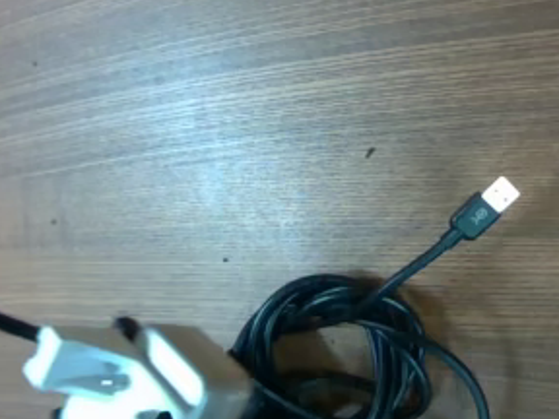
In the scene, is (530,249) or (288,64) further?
(288,64)

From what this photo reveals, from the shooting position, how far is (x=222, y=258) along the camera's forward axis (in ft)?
1.286

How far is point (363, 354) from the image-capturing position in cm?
34.6

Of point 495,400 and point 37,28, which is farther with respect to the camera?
point 37,28

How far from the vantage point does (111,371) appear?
0.224 m

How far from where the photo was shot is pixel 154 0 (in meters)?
0.413

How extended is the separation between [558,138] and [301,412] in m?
0.192

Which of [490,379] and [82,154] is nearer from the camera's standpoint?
[490,379]

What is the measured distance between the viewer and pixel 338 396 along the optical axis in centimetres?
35.2

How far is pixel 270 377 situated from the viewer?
0.351 metres

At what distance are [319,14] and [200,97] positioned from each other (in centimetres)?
9.1

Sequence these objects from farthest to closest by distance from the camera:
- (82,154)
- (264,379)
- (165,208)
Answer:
(82,154)
(165,208)
(264,379)

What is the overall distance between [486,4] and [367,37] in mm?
64

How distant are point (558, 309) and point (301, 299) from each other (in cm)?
13.4

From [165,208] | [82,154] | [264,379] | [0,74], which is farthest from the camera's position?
[0,74]

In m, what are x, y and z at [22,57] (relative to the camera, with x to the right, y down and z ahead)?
(-0.183, -0.109, 0.475)

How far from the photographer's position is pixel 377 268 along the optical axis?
13.40 inches

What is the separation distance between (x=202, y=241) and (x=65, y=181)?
0.405ft

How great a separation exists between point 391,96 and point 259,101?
0.082 metres

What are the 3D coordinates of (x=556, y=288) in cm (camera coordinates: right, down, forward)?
(13.5, 3.8, 29.4)

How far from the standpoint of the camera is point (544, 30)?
294 millimetres

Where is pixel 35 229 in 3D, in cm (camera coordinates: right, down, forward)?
(-17.4, 1.5, 47.4)

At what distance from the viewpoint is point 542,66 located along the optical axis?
0.966 ft
